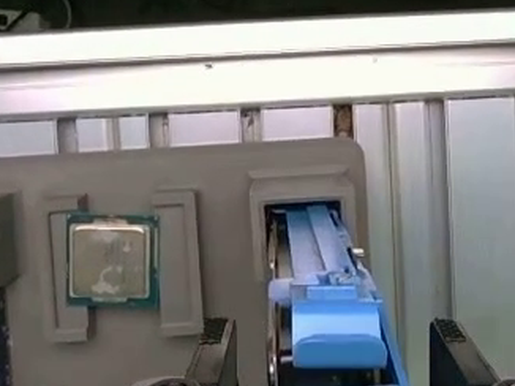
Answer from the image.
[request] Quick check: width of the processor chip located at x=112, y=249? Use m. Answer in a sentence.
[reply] The breadth of the processor chip located at x=112, y=249 is about 0.034 m.
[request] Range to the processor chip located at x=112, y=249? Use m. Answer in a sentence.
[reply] The distance from the camera to the processor chip located at x=112, y=249 is 0.250 m.
